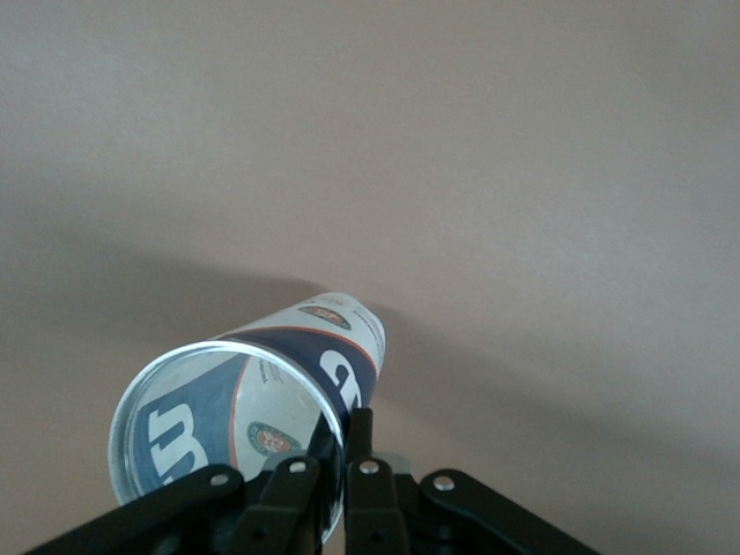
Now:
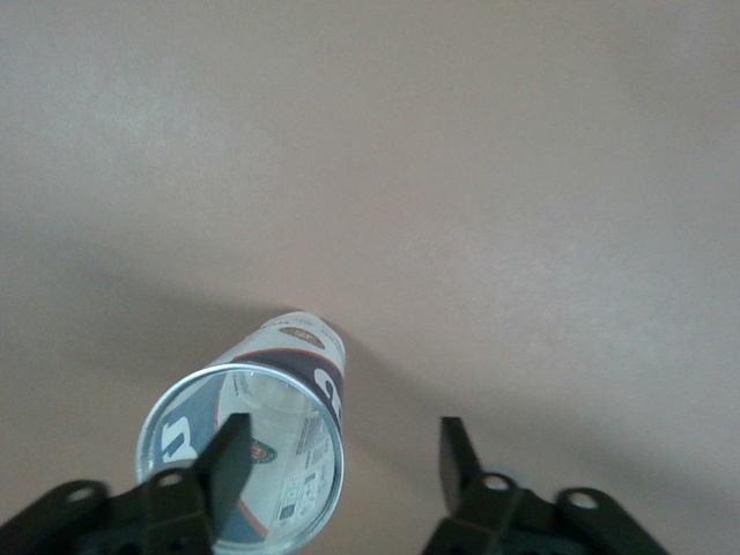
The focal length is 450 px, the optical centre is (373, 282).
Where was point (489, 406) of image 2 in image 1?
[518, 389]
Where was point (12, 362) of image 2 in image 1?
[70, 380]
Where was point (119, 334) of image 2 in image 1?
[167, 348]
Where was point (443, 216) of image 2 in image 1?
[467, 214]
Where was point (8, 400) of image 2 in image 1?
[72, 415]
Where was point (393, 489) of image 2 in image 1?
[433, 469]
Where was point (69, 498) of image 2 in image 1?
on the gripper
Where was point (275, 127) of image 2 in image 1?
[299, 138]
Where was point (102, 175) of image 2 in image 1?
[134, 197]
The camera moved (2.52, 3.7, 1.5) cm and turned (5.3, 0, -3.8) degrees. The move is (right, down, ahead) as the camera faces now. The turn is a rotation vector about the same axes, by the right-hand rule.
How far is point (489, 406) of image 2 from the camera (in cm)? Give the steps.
Match in image 1: (518, 389)
Lens distortion: small
With the camera's turn undone = (518, 389) rotated by (-5.3, 0, 3.8) degrees = (513, 444)
Shift in y = 444 − 406 = 38 px
Pixels from centre = 444 − 282 = 162 px
Depth = (focal length × move down − pixels from centre × move ahead) ÷ shift = (450 × 3.7 − 162 × 1.5) ÷ 38 = (1665 − 243) ÷ 38 = 1422 ÷ 38 = 37.4 cm
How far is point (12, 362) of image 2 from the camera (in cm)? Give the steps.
Match in image 1: (70, 380)
Lens distortion: small
With the camera's turn undone = (70, 380) rotated by (-5.3, 0, 3.8) degrees = (56, 404)
Shift in x = 56 − 12 = 44 px
Pixels from centre = 56 − 373 = -317 px
Depth = (focal length × move right − pixels from centre × move ahead) ÷ shift = (450 × 2.52 − (-317) × 1.5) ÷ 44 = (1134 − (-475.5)) ÷ 44 = 1609.5 ÷ 44 = 36.6 cm
